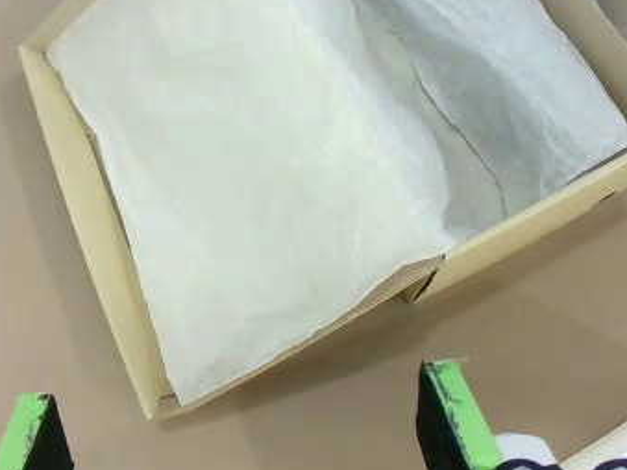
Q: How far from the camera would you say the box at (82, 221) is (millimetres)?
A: around 468 millimetres
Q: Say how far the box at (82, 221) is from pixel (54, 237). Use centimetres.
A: around 5.3 centimetres
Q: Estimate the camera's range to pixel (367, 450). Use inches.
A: around 18.0 inches
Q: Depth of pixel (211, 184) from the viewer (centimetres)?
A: around 45.9 centimetres
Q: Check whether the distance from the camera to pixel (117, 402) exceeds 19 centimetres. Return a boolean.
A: true
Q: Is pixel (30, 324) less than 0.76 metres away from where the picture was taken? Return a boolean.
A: true
